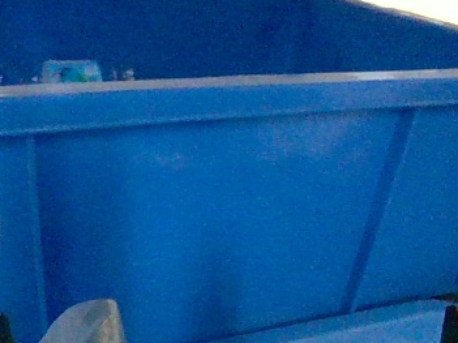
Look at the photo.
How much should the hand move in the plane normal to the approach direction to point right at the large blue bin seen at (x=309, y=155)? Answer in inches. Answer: right 2.1 inches / down 1.5 inches
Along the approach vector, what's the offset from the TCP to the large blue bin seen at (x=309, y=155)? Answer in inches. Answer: around 6.2 inches
